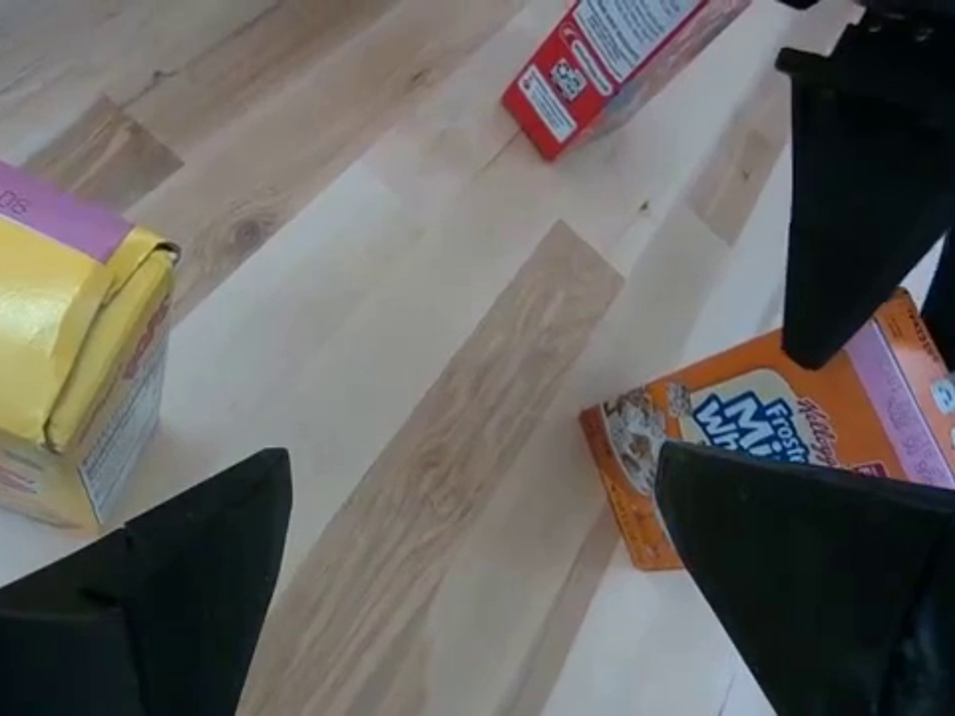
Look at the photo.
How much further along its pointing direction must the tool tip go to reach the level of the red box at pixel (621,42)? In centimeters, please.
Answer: About 19.6 centimeters.
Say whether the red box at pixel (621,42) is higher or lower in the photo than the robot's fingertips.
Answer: Higher.
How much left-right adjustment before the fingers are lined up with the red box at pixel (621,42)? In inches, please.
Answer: 2.9 inches right.
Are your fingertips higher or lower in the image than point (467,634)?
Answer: Higher.
